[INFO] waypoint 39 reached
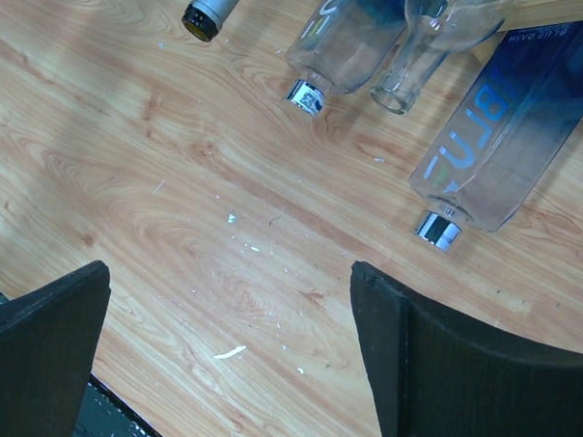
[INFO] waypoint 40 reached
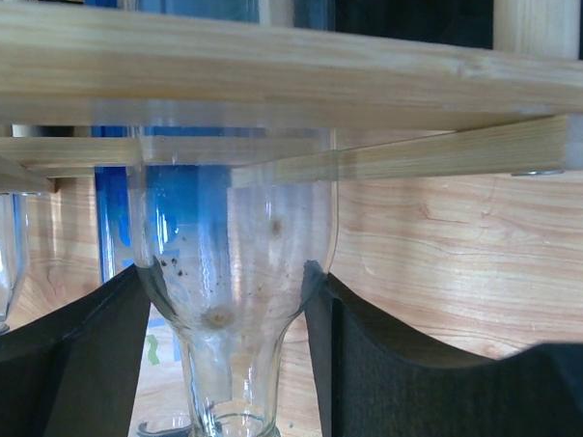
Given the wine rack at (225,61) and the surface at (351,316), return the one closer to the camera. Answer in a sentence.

The closer one is the wine rack at (225,61).

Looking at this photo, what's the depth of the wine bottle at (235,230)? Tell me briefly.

10.4 cm from the camera.

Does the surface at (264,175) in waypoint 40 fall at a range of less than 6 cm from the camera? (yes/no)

No.

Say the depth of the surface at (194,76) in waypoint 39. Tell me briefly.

About 46.9 cm.

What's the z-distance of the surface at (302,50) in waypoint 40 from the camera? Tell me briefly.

Roughly 5.2 cm from the viewpoint.

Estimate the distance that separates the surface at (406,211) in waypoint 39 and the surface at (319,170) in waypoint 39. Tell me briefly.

Around 9.3 cm, point to point.

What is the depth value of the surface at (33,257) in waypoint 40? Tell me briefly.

Roughly 33.5 cm from the viewpoint.

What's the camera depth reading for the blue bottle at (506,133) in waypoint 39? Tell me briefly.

Roughly 32.1 cm from the viewpoint.

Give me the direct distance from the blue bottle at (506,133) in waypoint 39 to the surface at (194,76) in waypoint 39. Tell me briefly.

About 32.3 cm apart.

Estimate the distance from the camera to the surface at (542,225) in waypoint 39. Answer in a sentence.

It's 39.2 cm away.

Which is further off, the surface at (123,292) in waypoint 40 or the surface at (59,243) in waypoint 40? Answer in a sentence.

The surface at (59,243) in waypoint 40 lies farther out.

